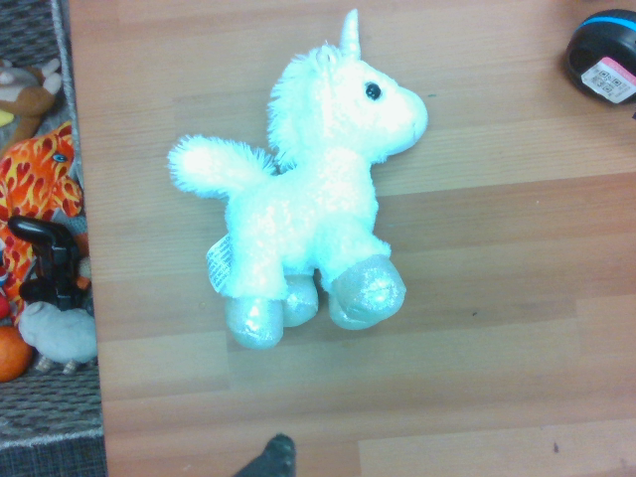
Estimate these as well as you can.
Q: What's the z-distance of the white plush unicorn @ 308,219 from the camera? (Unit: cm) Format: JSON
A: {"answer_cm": 37.0}
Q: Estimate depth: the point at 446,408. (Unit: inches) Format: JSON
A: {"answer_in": 16.9}
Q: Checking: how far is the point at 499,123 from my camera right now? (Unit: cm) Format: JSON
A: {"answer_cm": 43.7}
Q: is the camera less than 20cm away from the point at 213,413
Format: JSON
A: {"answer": false}
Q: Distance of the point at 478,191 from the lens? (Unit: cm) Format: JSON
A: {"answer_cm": 43.6}
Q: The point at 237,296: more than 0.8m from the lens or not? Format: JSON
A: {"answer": false}
